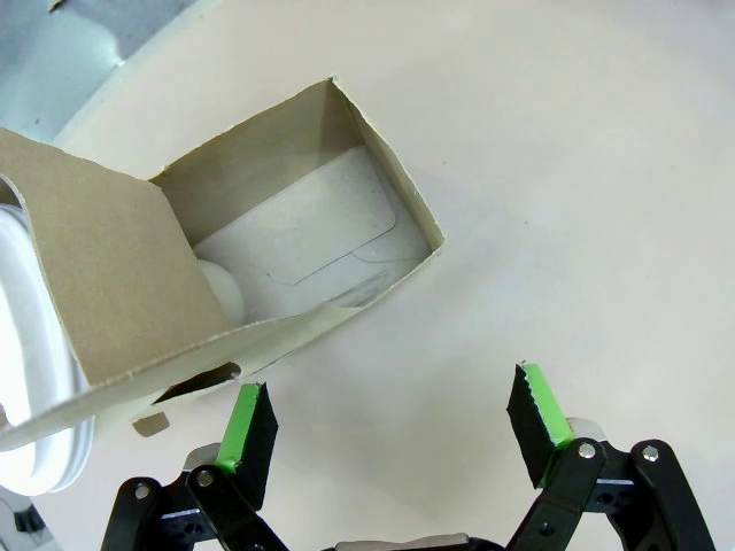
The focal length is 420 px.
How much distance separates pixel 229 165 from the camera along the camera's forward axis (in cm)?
19.4

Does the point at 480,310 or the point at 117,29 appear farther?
the point at 117,29

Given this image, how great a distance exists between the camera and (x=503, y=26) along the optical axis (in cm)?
23.8

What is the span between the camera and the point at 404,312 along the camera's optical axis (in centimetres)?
23.7

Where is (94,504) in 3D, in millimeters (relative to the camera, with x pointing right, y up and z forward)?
(-231, -189, 263)

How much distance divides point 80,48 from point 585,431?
1.451 feet

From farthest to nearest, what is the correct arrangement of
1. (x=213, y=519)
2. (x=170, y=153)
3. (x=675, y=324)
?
1. (x=170, y=153)
2. (x=675, y=324)
3. (x=213, y=519)

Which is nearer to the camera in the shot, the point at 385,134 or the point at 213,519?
the point at 213,519

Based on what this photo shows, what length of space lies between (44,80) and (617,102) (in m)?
0.479

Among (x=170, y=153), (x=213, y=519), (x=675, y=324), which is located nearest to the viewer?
(x=213, y=519)

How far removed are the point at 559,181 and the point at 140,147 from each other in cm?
29.2

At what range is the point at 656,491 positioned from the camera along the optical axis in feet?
0.227

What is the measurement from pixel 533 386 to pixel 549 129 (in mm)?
182

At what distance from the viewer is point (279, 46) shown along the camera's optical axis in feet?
0.850

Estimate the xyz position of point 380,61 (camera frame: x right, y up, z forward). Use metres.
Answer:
(0.009, 0.145, 0.248)

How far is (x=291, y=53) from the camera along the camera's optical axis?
0.845 ft

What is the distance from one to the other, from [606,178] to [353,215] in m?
0.160

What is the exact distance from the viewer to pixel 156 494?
83 mm

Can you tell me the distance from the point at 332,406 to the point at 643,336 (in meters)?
0.196

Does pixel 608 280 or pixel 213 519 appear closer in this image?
pixel 213 519

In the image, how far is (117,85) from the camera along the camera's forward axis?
0.279 meters

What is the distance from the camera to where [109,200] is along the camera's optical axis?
0.412 ft

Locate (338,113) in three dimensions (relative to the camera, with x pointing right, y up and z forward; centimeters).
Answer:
(-1.5, 8.5, 19.9)
